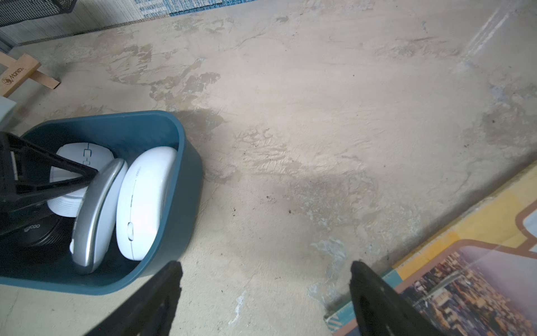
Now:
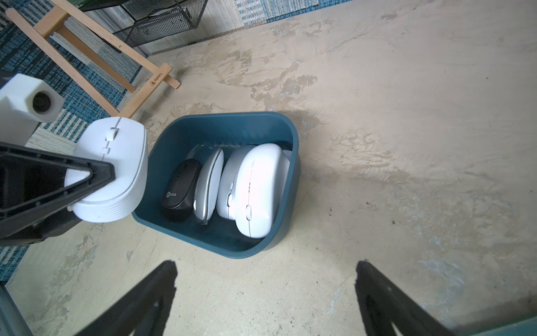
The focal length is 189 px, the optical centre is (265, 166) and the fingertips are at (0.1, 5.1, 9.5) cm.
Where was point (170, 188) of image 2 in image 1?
[31, 219]
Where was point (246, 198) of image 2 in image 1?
[127, 214]
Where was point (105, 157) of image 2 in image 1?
out of view
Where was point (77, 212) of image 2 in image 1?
out of view
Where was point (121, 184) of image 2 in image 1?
out of view
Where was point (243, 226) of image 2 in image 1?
[125, 249]
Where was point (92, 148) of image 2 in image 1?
out of view
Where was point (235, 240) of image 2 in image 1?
[127, 267]
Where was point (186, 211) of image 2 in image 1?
[57, 245]
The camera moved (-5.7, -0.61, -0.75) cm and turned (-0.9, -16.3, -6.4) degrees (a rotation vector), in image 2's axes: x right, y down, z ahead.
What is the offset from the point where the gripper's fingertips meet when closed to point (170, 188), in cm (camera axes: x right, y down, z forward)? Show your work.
Same point in image 1: (31, 219)
Lens distortion: small
With the camera's turn undone = (31, 219) rotated by (0.9, 16.3, 6.4) degrees = (131, 186)
Parallax in x = 131 − 170 = -39 px
Pixels from centre = 131 − 265 = -134 px
Depth = (focal length × move right − pixels from centre × move ahead) ÷ parallax = (189 × (-5.7) − (-134) × (-0.75)) ÷ (-39) = (-1077.3 − 100.5) ÷ (-39) = -1177.8 ÷ (-39) = 30.2 cm
Right of the camera ≈ -15.2 cm
Down from the camera ≈ 3.3 cm
Offset = (right, down, depth) − fingertips = (-15.2, 3.3, 30.2) − (0.1, 5.1, 9.5) = (-15.3, -1.8, 20.7) cm
Between the fingers? no
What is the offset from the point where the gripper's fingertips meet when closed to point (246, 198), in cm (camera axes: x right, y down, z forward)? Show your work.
Same point in image 1: (127, 214)
Lens distortion: small
With the camera's turn undone = (127, 214) rotated by (0.9, 16.3, 6.4) degrees = (194, 194)
Parallax in x = 194 − 246 = -52 px
Pixels from centre = 194 − 265 = -71 px
Depth = (focal length × move right − pixels from centre × move ahead) ÷ parallax = (189 × (-5.7) − (-71) × (-0.75)) ÷ (-52) = (-1077.3 − 53.25) ÷ (-52) = -1130.55 ÷ (-52) = 21.7 cm
Right of the camera ≈ -2.2 cm
Down from the camera ≈ 3.4 cm
Offset = (right, down, depth) − fingertips = (-2.2, 3.4, 21.7) − (0.1, 5.1, 9.5) = (-2.3, -1.7, 12.2) cm
Between the fingers? no
